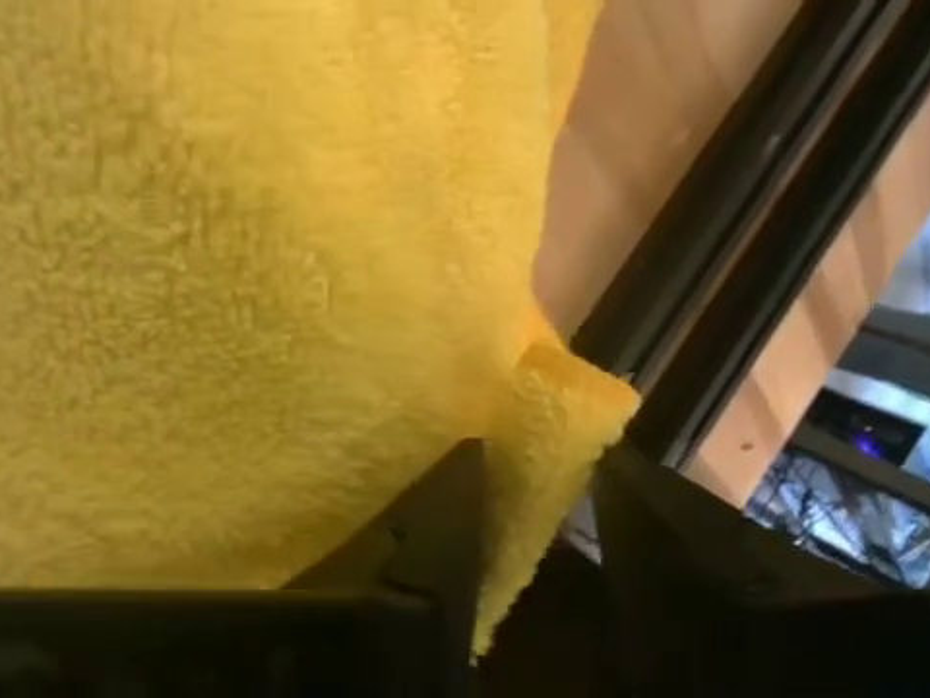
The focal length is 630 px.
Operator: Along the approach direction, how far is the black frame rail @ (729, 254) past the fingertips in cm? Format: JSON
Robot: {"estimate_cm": 11.9}
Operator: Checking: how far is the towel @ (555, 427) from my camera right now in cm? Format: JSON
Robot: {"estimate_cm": 10.4}
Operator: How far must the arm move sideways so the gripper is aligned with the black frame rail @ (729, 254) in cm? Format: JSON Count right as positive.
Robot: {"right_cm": 7.6}
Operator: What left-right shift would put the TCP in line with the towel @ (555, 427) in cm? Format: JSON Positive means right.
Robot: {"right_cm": 0.2}
